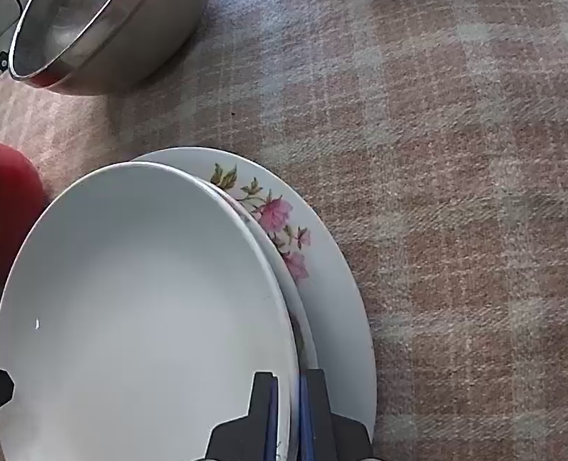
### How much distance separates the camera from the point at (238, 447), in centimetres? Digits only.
8.5

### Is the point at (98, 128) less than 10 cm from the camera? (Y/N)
N.

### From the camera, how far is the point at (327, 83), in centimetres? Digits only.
19.5

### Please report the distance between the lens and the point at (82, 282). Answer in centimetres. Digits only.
19.9

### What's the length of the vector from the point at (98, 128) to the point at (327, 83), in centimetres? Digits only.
16.0

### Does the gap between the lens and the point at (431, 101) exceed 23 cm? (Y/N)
N.

